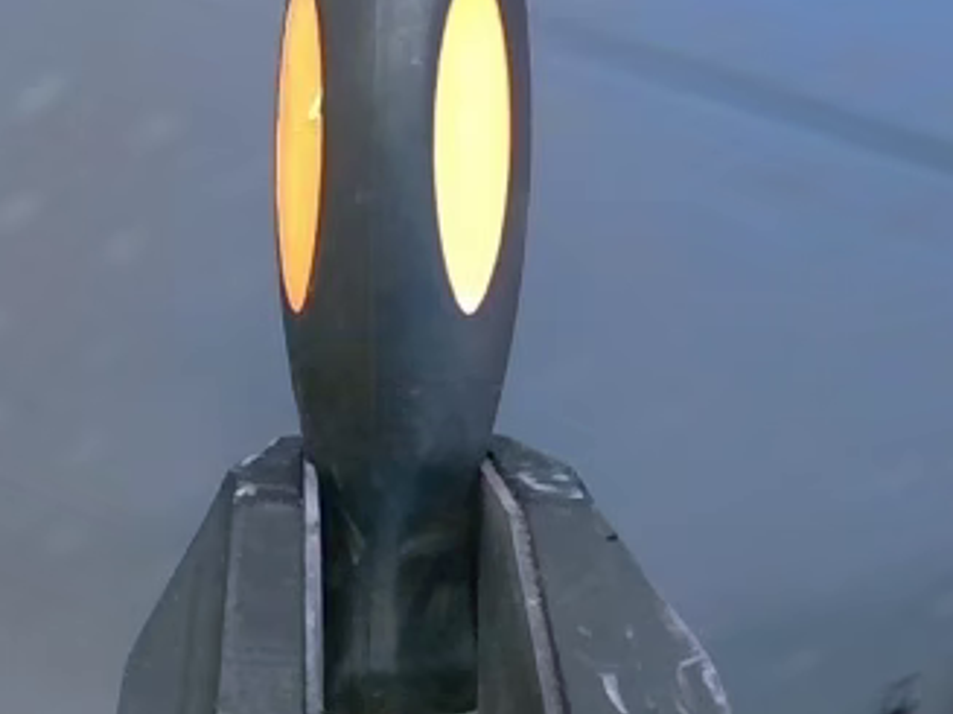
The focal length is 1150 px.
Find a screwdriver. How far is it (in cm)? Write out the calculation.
Position in the image: (403, 85)
Edges: (289, 359), (505, 359)
Apparent size = 505 - 289 = 216 px
Real size ≈ 2.2 cm
Depth = focal length * real size / apparent size = 1150 * 2.2 / 216 = 11.7 cm
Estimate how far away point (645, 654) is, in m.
0.089
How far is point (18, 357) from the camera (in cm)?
24.7
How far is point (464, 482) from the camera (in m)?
0.116
